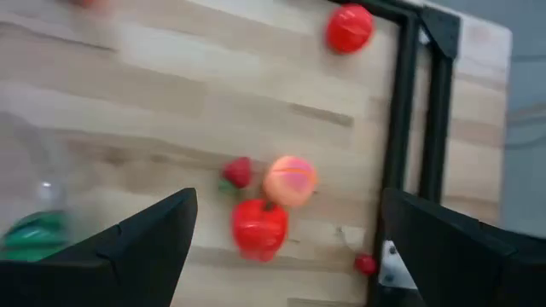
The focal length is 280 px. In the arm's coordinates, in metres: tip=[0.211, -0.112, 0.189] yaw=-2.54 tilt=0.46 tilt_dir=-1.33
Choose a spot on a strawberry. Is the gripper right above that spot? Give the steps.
Strawberry: pixel (237, 173)
Going straight down, the gripper lands at: (250, 182)
Error right in the image ≈ -0.015 m
Error up in the image ≈ 0.009 m
Image right, in the arm's axes = (cos(yaw), sin(yaw)) = (cos(-2.54), sin(-2.54)) = (-0.824, -0.566)
Image up, in the arm's axes = (-sin(yaw), cos(yaw)) = (0.566, -0.824)
Move = error right × image right + error up × image up = -0.015 × (-0.824, -0.566) + 0.009 × (0.566, -0.824) = (0.017, 0.001) m
Goal = tip + move = (0.211, -0.112) + (0.017, 0.001) = (0.228, -0.111) m
Distance to move = √(0.017² + 0.001²) = 0.017 m
Lined up (within 0.02 m)? 0.017 < 0.02, so yes
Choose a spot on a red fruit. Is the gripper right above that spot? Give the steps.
Red fruit: pixel (260, 229)
Going straight down, the gripper lands at: (250, 182)
Error right in the image ≈ 0.007 m
Error up in the image ≈ -0.044 m
Image right, in the arm's axes = (cos(yaw), sin(yaw)) = (cos(-2.54), sin(-2.54)) = (-0.824, -0.566)
Image up, in the arm's axes = (-sin(yaw), cos(yaw)) = (0.566, -0.824)
Move = error right × image right + error up × image up = 0.007 × (-0.824, -0.566) + (-0.044) × (0.566, -0.824) = (-0.031, 0.032) m
Goal = tip + move = (0.211, -0.112) + (-0.031, 0.032) = (0.180, -0.080) m
Distance to move = √((-0.031)² + 0.032²) = 0.045 m
Lined up (within 0.02 m)? 0.045 ≥ 0.02, so no
